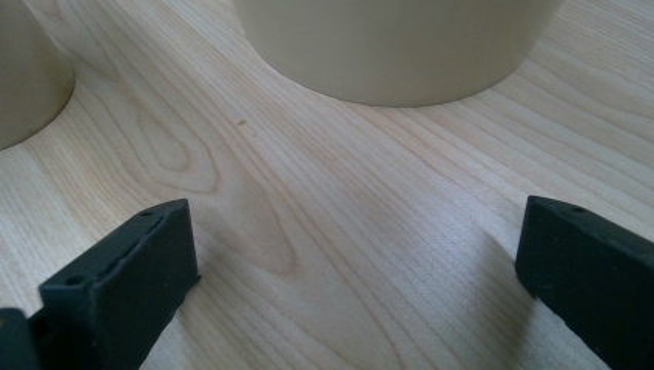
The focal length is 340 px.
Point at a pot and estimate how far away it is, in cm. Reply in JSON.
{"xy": [394, 47], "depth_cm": 10.1}
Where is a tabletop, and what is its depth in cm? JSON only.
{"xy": [324, 202], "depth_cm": 10.5}
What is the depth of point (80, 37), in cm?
14.0
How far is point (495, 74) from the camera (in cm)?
12.2
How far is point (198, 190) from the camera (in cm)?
10.7
